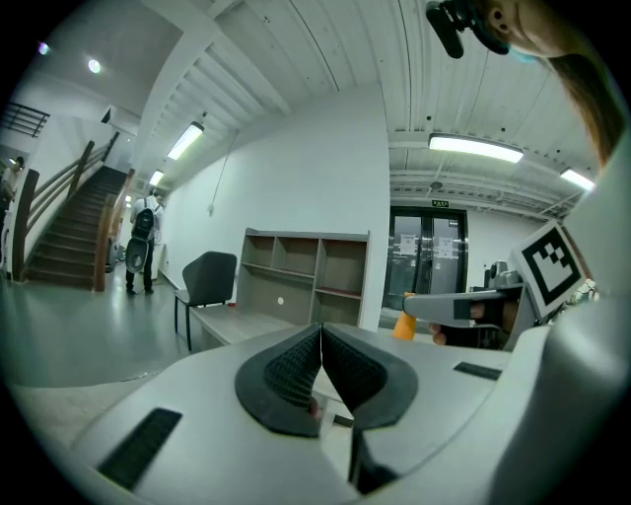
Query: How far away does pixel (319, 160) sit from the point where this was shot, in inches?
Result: 40.3 inches
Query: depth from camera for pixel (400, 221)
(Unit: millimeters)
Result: 3164 millimeters
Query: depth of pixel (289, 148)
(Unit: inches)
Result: 46.3 inches
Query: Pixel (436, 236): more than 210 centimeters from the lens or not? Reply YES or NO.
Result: YES
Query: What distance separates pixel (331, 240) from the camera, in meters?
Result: 0.806 meters
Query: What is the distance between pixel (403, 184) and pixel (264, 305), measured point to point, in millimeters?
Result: 3177 millimeters
